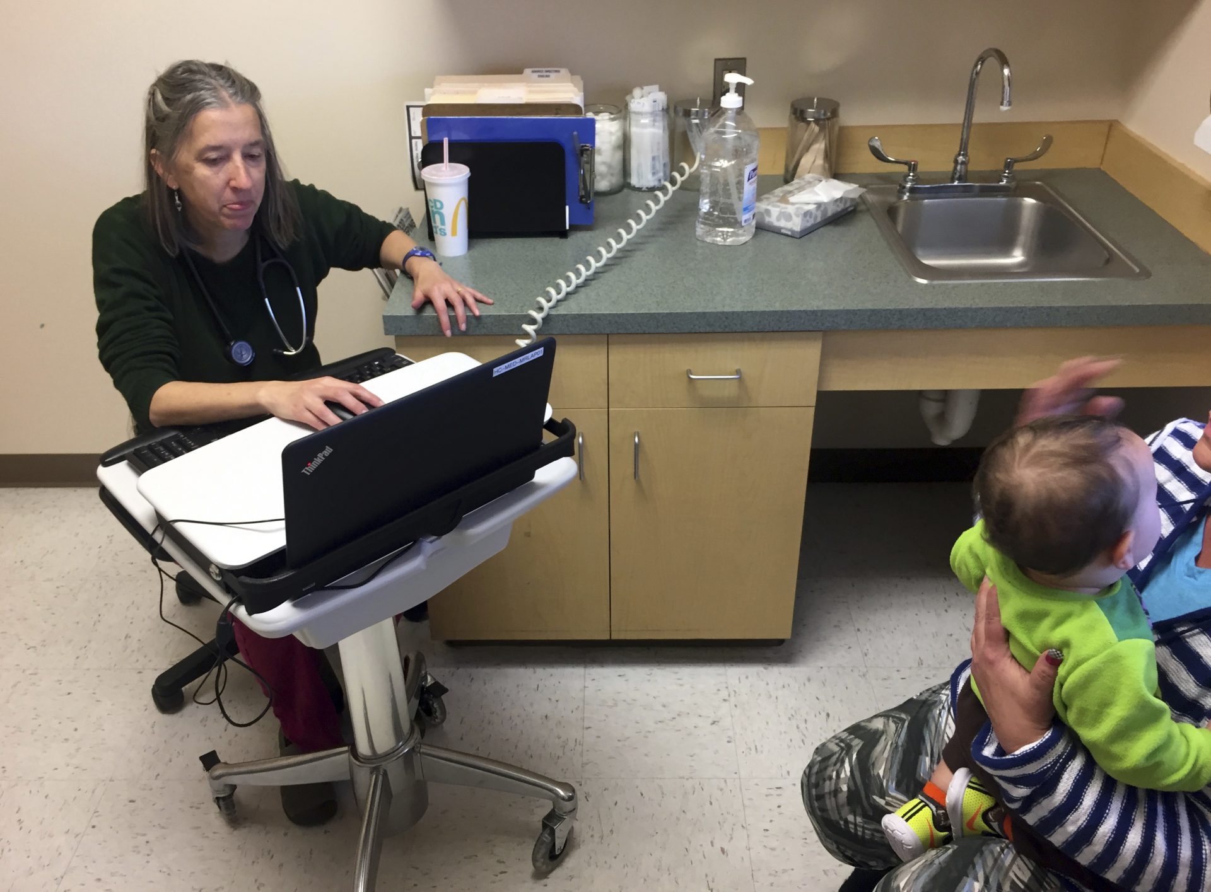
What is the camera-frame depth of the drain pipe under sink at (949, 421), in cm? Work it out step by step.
Edge pixels: (919, 405), (978, 405)
True size across the view ≈ 13.0 cm
Apparent size = 978 − 919 = 59 px
Focal length ≈ 940 px
Depth = focal length × true size ÷ apparent size = 940 × 13.0 ÷ 59 = 207.1 cm
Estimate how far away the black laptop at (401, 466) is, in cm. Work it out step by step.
Edge pixels: (285, 510), (550, 380)
True size across the view ≈ 31.8 cm
Apparent size = √((550 − 285)² + (510 − 380)²) = 295 px
Depth = focal length × true size ÷ apparent size = 940 × 31.8 ÷ 295 = 101.3 cm
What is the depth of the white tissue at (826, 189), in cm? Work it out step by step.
Edge pixels: (788, 200), (864, 189)
True size across the view ≈ 15.4 cm
Apparent size = √((864 − 788)² + (200 − 189)²) = 77 px
Depth = focal length × true size ÷ apparent size = 940 × 15.4 ÷ 77 = 188.0 cm
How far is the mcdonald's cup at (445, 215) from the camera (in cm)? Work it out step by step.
Edge pixels: (445, 162), (445, 257)
True size across the view ≈ 17.0 cm
Apparent size = 257 − 162 = 95 px
Depth = focal length × true size ÷ apparent size = 940 × 17.0 ÷ 95 = 168.2 cm
